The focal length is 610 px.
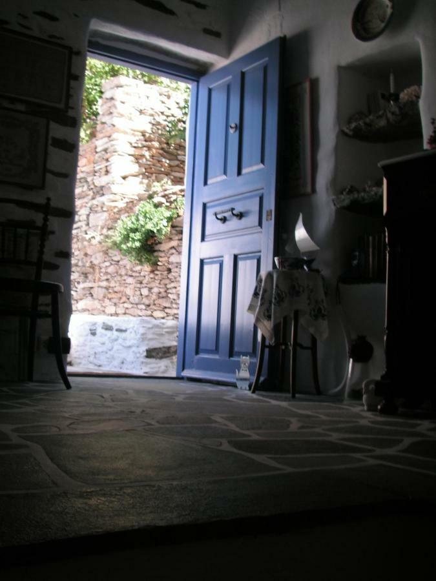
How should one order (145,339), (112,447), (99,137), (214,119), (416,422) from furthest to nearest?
1. (99,137)
2. (145,339)
3. (214,119)
4. (416,422)
5. (112,447)

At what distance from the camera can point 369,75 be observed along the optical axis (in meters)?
3.99

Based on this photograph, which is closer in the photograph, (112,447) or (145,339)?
(112,447)

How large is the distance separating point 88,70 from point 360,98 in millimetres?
6225

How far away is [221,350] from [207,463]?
286cm

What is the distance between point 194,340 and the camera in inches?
175

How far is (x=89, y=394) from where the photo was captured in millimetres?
2924

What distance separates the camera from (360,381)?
11.2 feet

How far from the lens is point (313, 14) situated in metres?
4.08

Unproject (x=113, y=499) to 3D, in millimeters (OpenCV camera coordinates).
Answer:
(-168, 335, 978)

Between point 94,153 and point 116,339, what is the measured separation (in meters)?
3.26

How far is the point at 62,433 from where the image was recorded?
1.68 m

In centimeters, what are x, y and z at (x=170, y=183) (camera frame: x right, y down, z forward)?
(-65, -148, 844)

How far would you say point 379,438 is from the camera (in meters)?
1.91

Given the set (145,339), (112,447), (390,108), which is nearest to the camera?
(112,447)

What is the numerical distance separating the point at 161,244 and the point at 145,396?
494cm

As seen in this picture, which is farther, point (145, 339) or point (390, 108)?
point (145, 339)

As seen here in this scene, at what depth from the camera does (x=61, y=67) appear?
3996 millimetres

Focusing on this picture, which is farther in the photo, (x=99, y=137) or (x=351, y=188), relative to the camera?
(x=99, y=137)

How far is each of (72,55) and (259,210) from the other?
162 centimetres

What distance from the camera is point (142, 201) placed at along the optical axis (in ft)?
26.9

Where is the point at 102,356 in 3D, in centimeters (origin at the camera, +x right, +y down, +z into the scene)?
(-131, 74, 691)

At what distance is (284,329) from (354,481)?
2683 millimetres
